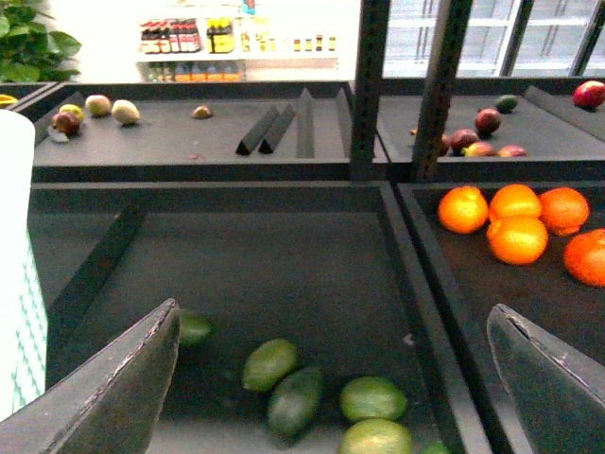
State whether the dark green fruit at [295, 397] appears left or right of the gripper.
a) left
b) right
a)
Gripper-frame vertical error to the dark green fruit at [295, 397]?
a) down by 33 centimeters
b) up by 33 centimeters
a)
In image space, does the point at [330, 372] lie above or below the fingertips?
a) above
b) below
b)
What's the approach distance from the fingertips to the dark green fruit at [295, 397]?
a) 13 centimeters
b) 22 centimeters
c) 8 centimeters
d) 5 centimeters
b)
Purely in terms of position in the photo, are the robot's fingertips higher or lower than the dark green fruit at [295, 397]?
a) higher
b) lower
a)
